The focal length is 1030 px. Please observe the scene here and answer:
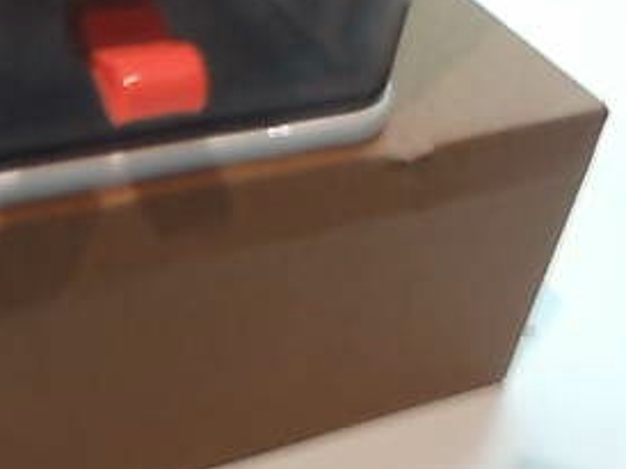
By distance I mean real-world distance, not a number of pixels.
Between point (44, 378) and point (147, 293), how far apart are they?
0.027 m

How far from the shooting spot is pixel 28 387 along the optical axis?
21.0 centimetres

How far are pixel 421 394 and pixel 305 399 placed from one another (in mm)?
38

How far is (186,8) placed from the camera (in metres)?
0.186

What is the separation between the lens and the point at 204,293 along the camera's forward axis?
0.222 metres

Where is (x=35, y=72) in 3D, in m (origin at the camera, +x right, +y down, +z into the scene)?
(-0.048, -0.028, 0.175)

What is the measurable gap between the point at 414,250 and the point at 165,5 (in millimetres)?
92

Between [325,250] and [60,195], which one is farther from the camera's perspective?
[325,250]

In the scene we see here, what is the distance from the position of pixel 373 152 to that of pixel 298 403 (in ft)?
0.239

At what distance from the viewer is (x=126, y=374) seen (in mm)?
224

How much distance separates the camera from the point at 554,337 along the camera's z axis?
318mm

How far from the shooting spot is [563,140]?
244 mm

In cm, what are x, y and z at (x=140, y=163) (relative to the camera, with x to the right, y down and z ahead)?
(-3.3, -1.3, 19.4)

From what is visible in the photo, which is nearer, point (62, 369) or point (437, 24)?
point (62, 369)

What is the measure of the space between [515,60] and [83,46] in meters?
0.120

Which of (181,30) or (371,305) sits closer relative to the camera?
(181,30)

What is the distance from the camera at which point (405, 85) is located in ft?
0.789

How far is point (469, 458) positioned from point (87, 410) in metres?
0.104

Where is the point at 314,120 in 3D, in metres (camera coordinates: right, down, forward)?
(0.000, -0.023, 0.212)

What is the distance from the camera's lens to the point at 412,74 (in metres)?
0.244

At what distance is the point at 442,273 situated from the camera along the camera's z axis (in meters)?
0.256
